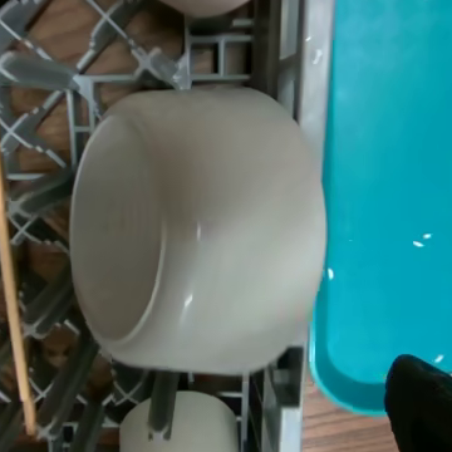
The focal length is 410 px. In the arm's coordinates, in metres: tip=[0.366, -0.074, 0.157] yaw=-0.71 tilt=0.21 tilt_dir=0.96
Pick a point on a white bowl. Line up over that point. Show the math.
White bowl: pixel (192, 245)
Going straight down, the gripper lands at: (193, 314)
Offset right in the image: about 0.000 m
Offset up in the image: about 0.023 m
Image right, in the arm's axes = (cos(yaw), sin(yaw)) = (cos(-0.71), sin(-0.71)) = (0.758, -0.652)
Image up, in the arm's axes = (-sin(yaw), cos(yaw)) = (0.652, 0.758)
Move = offset right * image right + offset up * image up = 0.000 * (0.758, -0.652) + 0.023 * (0.652, 0.758) = (0.015, 0.017) m
Target = tip + move = (0.366, -0.074) + (0.015, 0.017) = (0.381, -0.057) m
Length of the move = sqrt(0.015^2 + 0.017^2) = 0.023 m
Lined up already (within 0.02 m)? 0.023 >= 0.02, so no
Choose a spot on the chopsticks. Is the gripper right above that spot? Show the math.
Chopsticks: pixel (0, 226)
Going straight down, the gripper lands at: (193, 314)
Offset right in the image: about -0.108 m
Offset up in the image: about 0.002 m
Image right, in the arm's axes = (cos(yaw), sin(yaw)) = (cos(-0.71), sin(-0.71)) = (0.758, -0.652)
Image up, in the arm's axes = (-sin(yaw), cos(yaw)) = (0.652, 0.758)
Move = offset right * image right + offset up * image up = -0.108 * (0.758, -0.652) + 0.002 * (0.652, 0.758) = (-0.081, 0.072) m
Target = tip + move = (0.366, -0.074) + (-0.081, 0.072) = (0.285, -0.002) m
Length of the move = sqrt((-0.081)^2 + 0.072^2) = 0.108 m
Lined up (within 0.02 m)? 0.108 >= 0.02, so no
